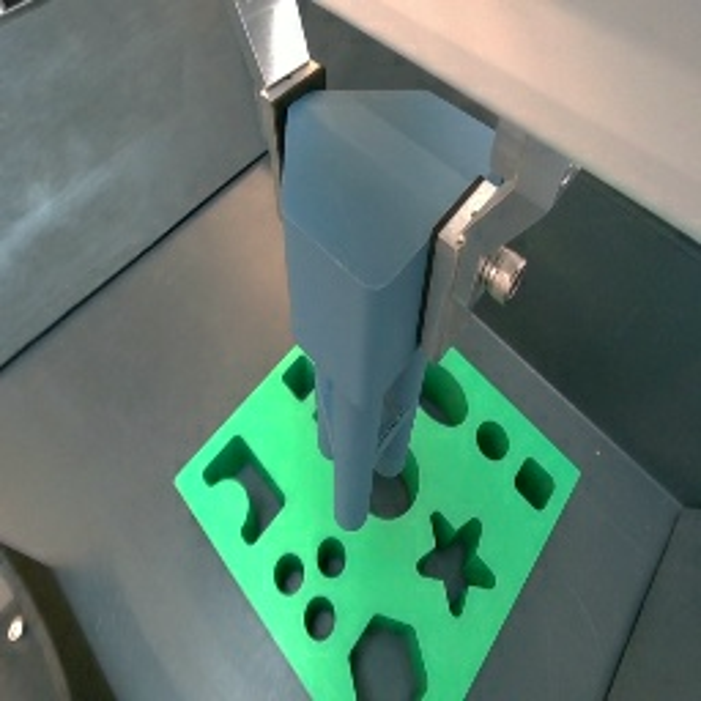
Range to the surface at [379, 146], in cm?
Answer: 13.0 centimeters.
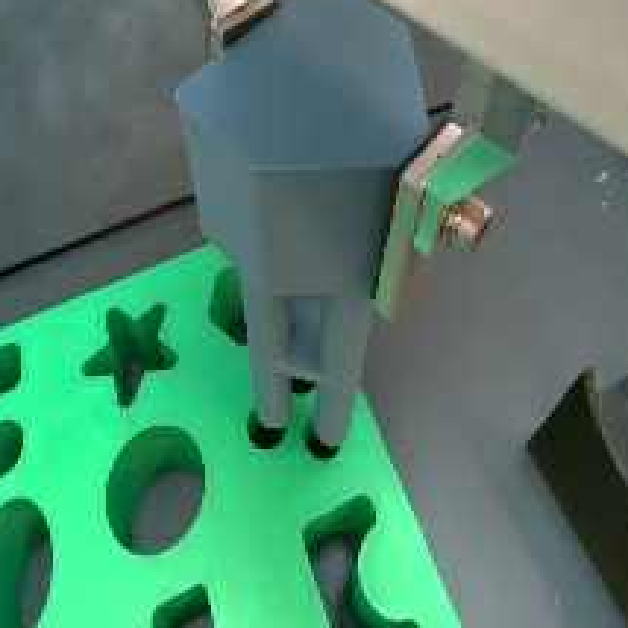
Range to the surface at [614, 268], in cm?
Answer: 37.6 centimeters.
